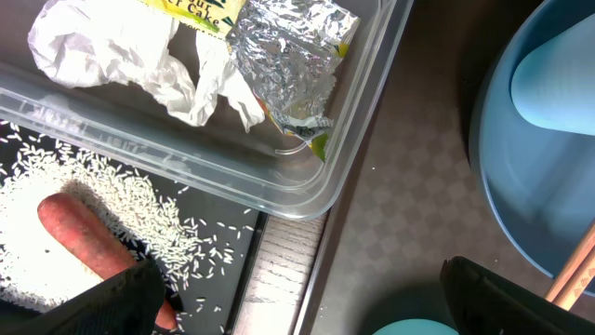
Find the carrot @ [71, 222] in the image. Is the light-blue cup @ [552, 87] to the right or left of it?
right
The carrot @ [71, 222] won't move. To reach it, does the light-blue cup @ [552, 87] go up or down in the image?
down
